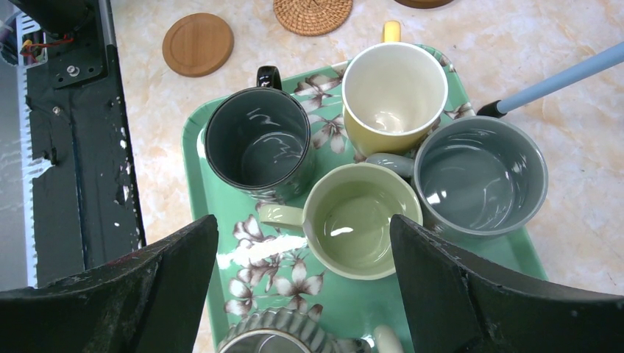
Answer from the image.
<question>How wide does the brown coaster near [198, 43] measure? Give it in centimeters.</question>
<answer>8.9</answer>
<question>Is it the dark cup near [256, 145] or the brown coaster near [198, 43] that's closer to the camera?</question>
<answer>dark cup</answer>
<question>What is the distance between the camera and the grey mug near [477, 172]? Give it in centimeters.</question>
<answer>29.9</answer>
